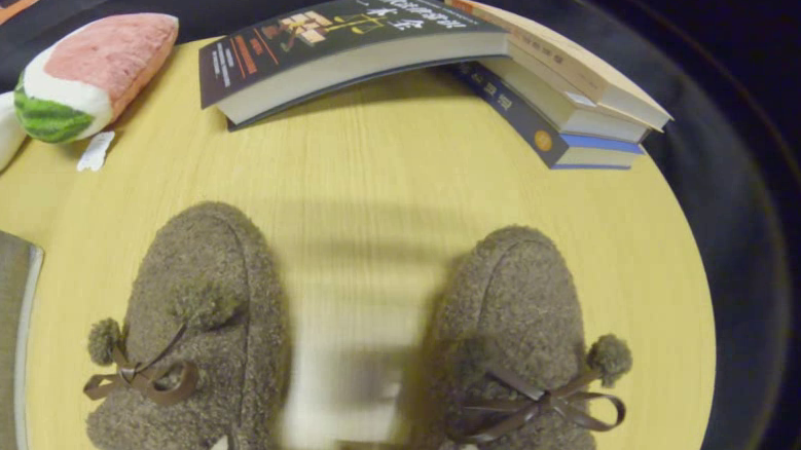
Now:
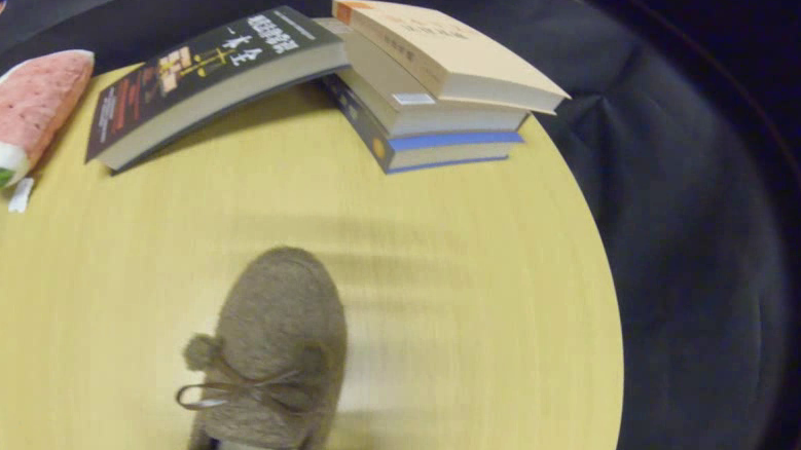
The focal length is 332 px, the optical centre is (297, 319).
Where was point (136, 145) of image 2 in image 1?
[269, 96]
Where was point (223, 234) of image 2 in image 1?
[405, 209]
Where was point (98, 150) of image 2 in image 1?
[219, 95]
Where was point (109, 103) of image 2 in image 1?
[222, 54]
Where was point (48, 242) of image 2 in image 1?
[136, 206]
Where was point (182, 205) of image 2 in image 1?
[341, 170]
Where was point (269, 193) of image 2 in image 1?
[447, 170]
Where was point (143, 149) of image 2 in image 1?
[277, 102]
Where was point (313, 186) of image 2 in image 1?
[489, 170]
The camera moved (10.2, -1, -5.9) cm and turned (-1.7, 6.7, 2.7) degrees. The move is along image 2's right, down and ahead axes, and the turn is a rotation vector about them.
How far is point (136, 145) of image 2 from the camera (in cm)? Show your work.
In image 1: (269, 96)
Lens distortion: too large to triangulate
Estimated depth ≈ 24.4 cm
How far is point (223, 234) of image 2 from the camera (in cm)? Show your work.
In image 1: (405, 209)
Lens distortion: too large to triangulate
Estimated depth ≈ 25.6 cm
